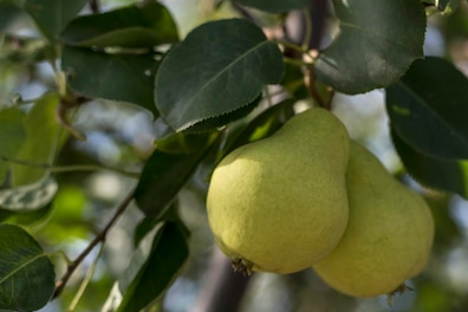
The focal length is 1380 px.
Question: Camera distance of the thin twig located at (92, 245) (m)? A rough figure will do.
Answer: 0.74 meters.

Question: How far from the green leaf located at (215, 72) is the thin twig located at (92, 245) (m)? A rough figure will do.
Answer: 0.13 meters.

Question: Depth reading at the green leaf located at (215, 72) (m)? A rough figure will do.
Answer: 0.67 meters.

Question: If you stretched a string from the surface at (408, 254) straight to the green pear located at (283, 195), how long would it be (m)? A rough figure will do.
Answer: 0.09 meters.

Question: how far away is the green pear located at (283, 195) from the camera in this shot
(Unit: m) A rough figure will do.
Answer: 0.64 meters.

